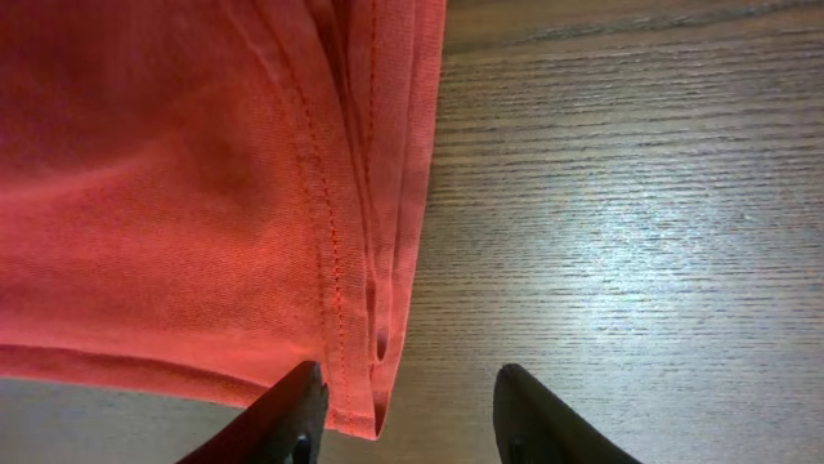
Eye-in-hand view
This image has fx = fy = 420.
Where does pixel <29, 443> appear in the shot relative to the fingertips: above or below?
below
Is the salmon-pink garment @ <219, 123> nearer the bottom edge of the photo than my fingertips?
no
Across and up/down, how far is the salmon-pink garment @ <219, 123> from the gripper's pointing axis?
left: 1.9 inches, then up: 2.0 inches
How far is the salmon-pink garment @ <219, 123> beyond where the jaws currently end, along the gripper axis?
1.4 inches
